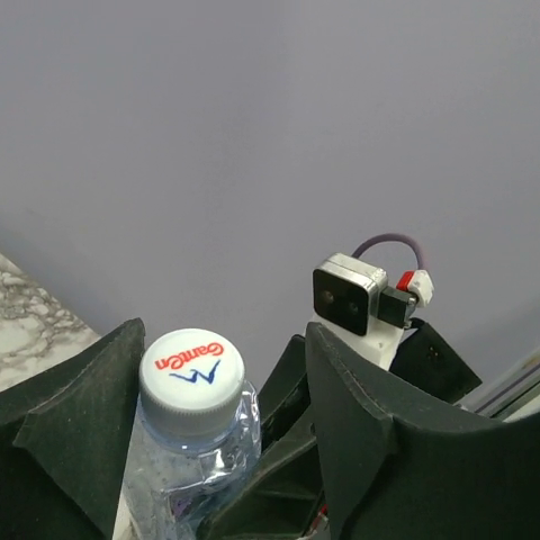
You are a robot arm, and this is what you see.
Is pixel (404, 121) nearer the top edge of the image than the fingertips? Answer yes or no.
Yes

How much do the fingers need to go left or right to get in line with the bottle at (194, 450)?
Left 9 mm

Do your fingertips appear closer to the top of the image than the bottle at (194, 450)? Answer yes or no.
Yes

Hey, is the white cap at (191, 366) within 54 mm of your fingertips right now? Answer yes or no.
Yes

